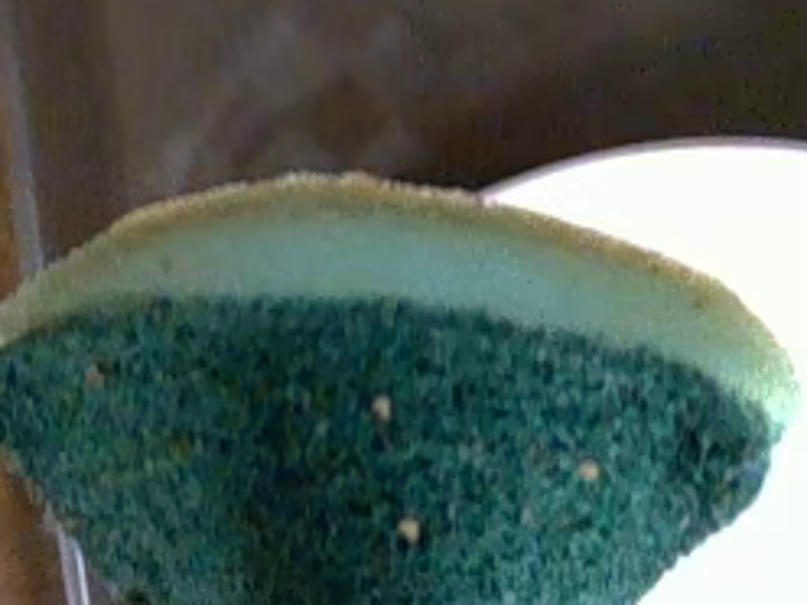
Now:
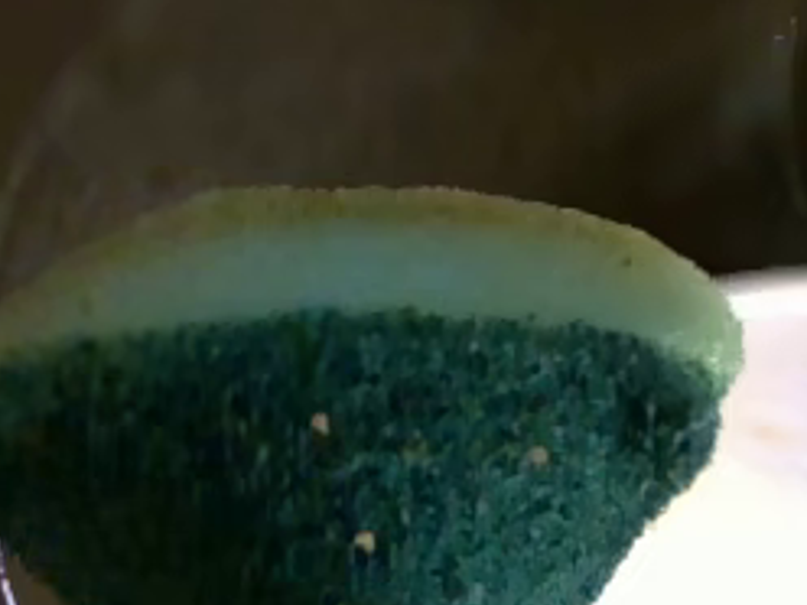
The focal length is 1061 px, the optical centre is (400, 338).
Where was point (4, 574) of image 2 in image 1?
hidden
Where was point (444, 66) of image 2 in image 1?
[672, 54]
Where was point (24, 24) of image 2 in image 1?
out of view
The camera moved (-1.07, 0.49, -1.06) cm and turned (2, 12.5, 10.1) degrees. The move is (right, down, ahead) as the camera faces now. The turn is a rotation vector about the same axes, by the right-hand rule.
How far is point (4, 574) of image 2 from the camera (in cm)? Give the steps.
Match in image 1: hidden, so can't triangulate
Depth ≈ 20.2 cm
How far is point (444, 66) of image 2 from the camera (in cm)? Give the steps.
Match in image 1: (672, 54)
Lens distortion: small
Corrected for the turn = (672, 54) rotated by (-2, -12.5, -10.1) degrees = (386, 78)
Disparity in x = 386 - 444 = -58 px
Pixels from centre = 386 - 400 = -14 px
Depth = (focal length * move right - pixels from centre * move ahead) / disparity = (1061 * (-1.07) - (-14) * (-1.06)) / (-58) = (-1135.27 - 14.84) / (-58) = -1150.11 / (-58) = 19.8 cm
